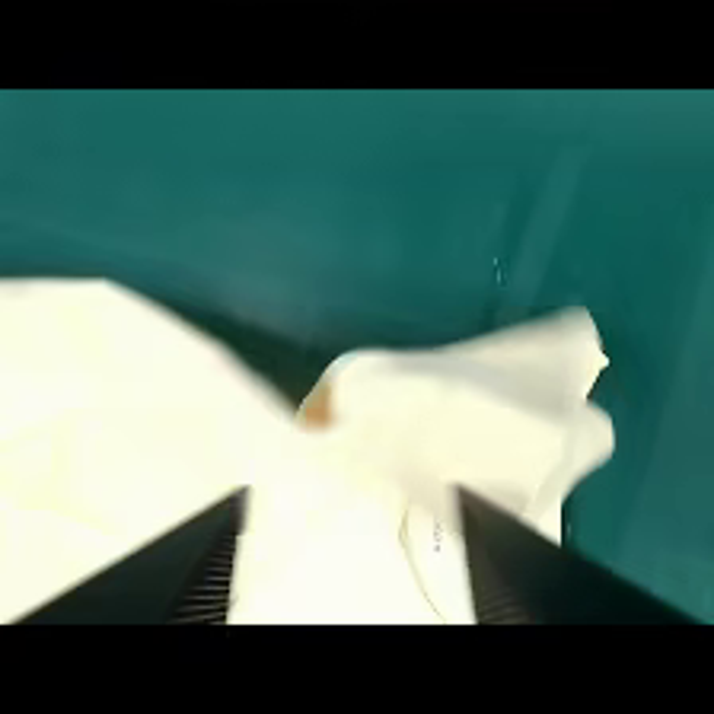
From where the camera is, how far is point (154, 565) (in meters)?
0.122

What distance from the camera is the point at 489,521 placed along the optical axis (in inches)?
5.74

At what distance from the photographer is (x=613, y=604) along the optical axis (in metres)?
0.109

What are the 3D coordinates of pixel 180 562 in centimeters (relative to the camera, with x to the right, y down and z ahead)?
(-2.2, 2.8, 12.4)

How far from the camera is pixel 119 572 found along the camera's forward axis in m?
0.120

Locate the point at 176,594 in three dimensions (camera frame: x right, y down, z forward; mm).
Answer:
(-21, 32, 117)

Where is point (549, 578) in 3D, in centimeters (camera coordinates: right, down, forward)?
(3.9, 3.0, 11.9)

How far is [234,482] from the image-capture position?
25.4cm

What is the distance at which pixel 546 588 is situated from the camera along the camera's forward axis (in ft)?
0.385

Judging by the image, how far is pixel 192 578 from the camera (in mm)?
125

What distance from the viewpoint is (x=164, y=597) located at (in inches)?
4.45

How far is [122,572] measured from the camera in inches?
4.72
